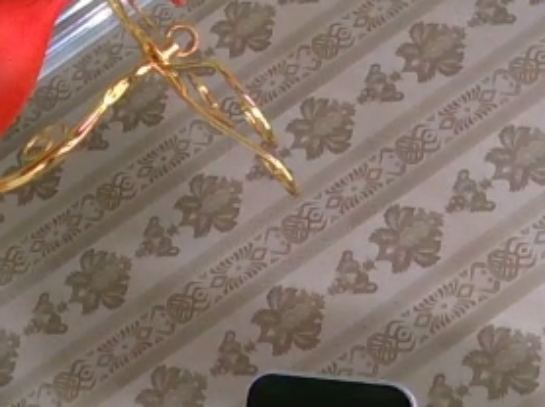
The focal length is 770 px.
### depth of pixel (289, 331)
71.8 cm

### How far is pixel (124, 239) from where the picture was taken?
76.6 cm

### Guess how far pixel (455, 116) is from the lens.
76.3 cm

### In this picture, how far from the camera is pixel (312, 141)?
77.3 cm

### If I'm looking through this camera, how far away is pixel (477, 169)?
74.4 cm

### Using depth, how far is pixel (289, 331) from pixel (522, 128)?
29.8 cm

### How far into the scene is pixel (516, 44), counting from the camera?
77.7 cm

